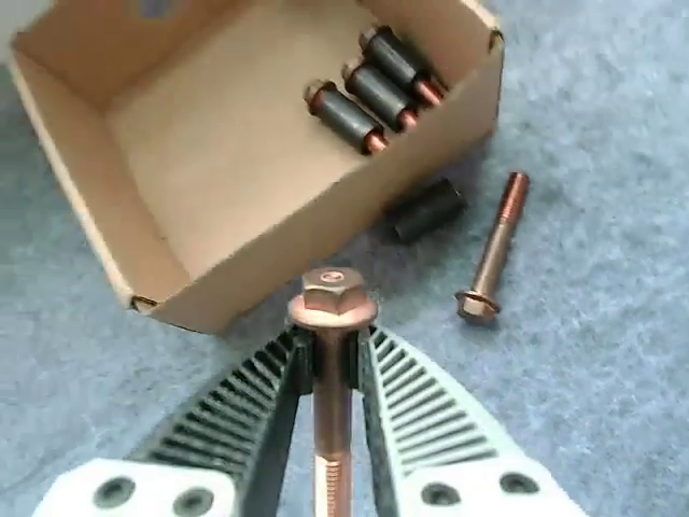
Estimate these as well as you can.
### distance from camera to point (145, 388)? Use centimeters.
24 cm.

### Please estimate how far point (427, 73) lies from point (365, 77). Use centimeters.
3 cm.

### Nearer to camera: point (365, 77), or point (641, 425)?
Point (641, 425).

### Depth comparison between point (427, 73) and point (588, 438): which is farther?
Point (427, 73).

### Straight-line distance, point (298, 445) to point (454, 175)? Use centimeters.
15 cm.

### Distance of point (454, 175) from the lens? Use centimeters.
24 cm.

